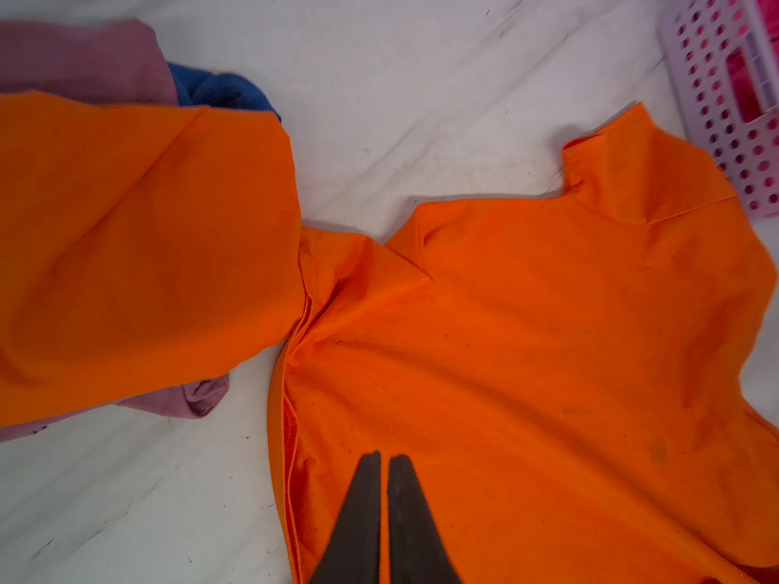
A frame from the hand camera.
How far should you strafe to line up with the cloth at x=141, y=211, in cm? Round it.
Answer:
14 cm to the left
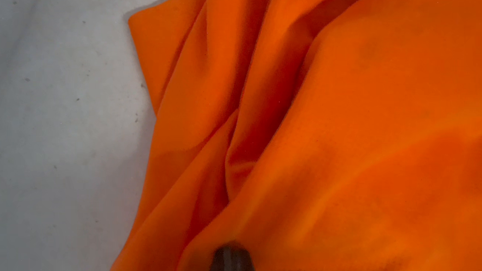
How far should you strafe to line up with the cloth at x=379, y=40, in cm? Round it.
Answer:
5 cm to the right
